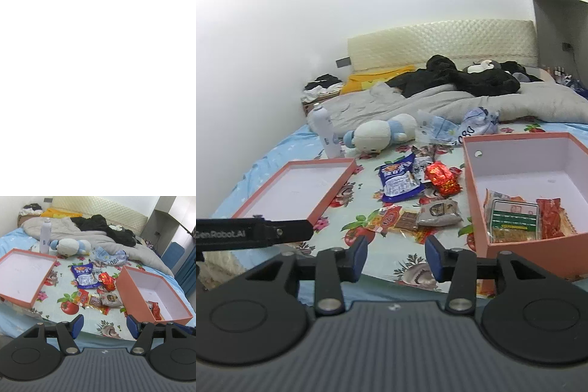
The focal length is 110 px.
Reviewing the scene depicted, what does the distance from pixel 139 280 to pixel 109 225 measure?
1284 mm

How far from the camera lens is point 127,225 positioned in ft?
5.73

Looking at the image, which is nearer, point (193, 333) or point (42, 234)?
point (193, 333)

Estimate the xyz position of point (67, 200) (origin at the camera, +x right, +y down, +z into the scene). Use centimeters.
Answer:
(-55.2, -156.1, 136.0)

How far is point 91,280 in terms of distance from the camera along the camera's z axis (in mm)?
515

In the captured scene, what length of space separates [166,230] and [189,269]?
0.97 m

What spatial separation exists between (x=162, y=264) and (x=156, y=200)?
5.324ft

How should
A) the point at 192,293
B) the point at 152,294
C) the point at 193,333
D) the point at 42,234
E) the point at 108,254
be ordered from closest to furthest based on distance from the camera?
the point at 193,333 < the point at 42,234 < the point at 152,294 < the point at 108,254 < the point at 192,293

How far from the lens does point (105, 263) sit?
27.95 inches

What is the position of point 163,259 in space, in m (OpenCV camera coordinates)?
(1.204, -0.626, 1.759)

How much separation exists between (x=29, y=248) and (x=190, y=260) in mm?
2763

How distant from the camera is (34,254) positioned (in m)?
0.53

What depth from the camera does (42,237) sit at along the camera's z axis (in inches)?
18.78

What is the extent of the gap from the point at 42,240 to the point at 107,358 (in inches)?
24.02

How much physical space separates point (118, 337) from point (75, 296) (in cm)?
22.7

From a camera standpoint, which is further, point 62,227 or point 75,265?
point 62,227

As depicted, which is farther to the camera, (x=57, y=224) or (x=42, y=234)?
(x=57, y=224)

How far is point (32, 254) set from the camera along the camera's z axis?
532mm

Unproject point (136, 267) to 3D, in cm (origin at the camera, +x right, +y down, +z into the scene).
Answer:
(30.9, -21.6, 85.8)

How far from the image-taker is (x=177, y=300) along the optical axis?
0.50m

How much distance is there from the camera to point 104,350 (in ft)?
0.20

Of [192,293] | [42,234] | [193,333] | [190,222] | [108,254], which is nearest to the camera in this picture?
[193,333]

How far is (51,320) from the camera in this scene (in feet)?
1.09
